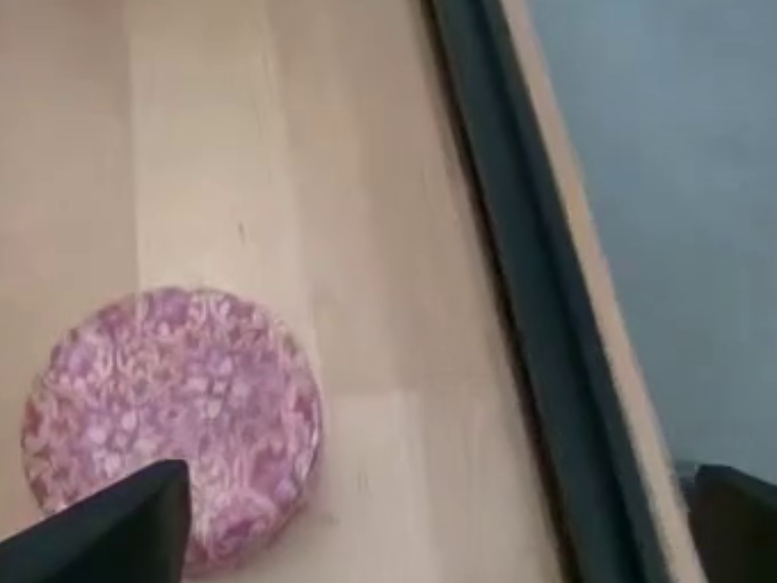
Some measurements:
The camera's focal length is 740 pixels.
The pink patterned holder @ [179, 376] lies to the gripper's left.
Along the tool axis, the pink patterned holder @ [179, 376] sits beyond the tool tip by 2.1 inches.
